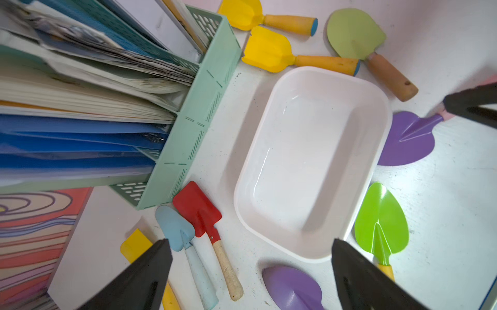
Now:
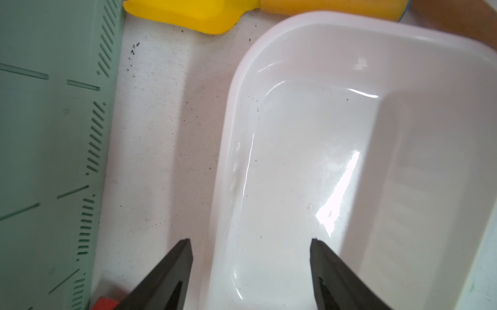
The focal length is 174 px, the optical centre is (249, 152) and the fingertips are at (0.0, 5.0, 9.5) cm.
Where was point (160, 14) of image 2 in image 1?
[253, 62]
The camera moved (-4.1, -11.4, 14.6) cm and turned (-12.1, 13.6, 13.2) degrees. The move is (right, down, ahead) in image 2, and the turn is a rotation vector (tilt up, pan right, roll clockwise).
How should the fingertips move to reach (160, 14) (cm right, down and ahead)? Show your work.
Same point in image 1: (253, 62)
Lens distortion: small, but non-square pixels can throw off triangulation
Depth by eye ≈ 14.1 cm
Right of the camera ≈ -7.3 cm
Down from the camera ≈ -10.5 cm
Offset = (right, down, depth) - fingertips = (-7.3, -10.5, 14.1) - (0.0, 5.0, 9.5) = (-7.3, -15.5, 4.6) cm
Between the fingers? no
